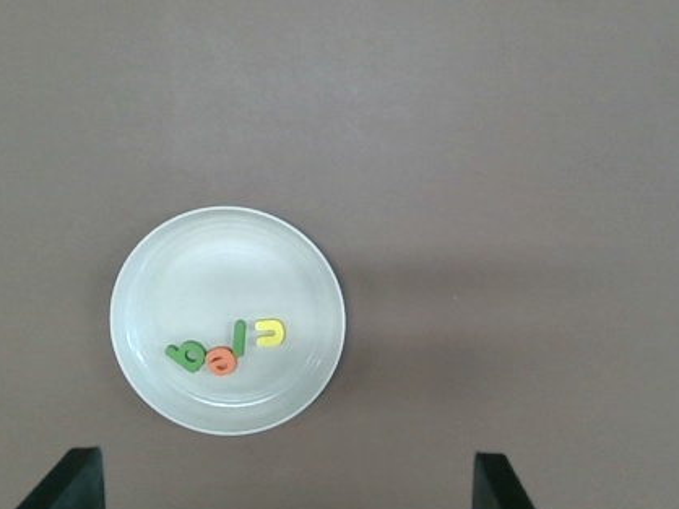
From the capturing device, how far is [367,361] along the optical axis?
0.56m

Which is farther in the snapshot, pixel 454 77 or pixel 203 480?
pixel 203 480

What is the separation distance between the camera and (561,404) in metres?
0.57

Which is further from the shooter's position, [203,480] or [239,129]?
[203,480]

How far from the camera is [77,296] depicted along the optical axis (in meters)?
0.55

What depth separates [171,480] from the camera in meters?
0.58

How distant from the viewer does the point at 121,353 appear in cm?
53.4

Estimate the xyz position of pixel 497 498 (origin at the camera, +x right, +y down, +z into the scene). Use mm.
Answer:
(32, 49, 127)

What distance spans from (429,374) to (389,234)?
0.13 m

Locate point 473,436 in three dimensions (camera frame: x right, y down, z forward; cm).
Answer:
(12.2, 16.5, 57.5)

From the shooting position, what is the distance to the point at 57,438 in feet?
1.87

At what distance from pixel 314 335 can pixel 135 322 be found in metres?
0.15

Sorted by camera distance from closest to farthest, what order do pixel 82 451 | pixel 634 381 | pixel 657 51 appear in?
pixel 82 451
pixel 657 51
pixel 634 381

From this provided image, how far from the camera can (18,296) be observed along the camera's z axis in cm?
55.1

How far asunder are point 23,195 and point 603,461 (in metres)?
0.57

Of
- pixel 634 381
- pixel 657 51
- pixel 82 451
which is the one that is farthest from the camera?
pixel 634 381

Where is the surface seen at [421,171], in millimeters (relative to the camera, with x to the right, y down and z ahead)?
(71, -72, 542)

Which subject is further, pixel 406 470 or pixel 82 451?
pixel 406 470

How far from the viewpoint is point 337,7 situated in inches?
20.55

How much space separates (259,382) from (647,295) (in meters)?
0.35

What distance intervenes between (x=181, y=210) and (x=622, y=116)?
39.1cm

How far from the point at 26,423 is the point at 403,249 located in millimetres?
374

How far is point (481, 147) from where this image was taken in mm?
540
